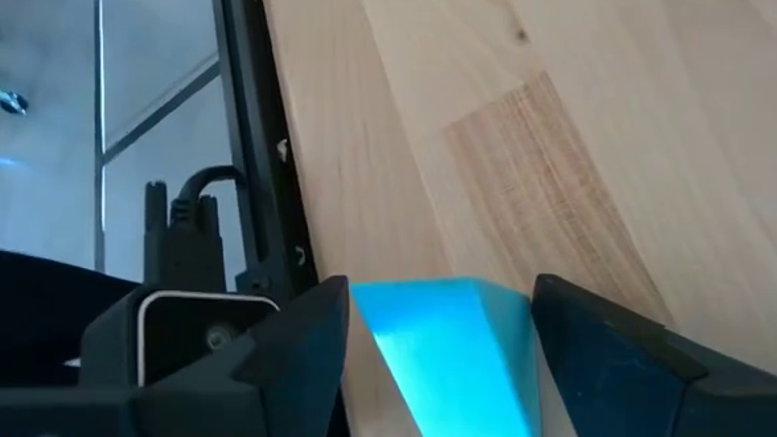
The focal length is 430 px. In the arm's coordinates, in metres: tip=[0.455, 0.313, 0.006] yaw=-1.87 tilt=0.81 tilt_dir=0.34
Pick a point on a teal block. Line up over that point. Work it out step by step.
Teal block: pixel (447, 349)
Going straight down, the gripper lands at: (452, 294)
Gap right in the image ≈ 0.006 m
Gap up in the image ≈ -0.013 m
Image right, in the arm's axes = (cos(yaw), sin(yaw)) = (cos(-1.87), sin(-1.87)) = (-0.295, -0.956)
Image up, in the arm's axes = (-sin(yaw), cos(yaw)) = (0.956, -0.295)
Move = gap right × image right + gap up × image up = 0.006 × (-0.295, -0.956) + (-0.013) × (0.956, -0.295) = (-0.014, -0.002) m
Target = tip + move = (0.455, 0.313) + (-0.014, -0.002) = (0.441, 0.311) m
Length of the move = √((-0.014)² + (-0.002)²) = 0.014 m
Lined up before moving (within 0.02 m)? 0.014 < 0.02, so yes
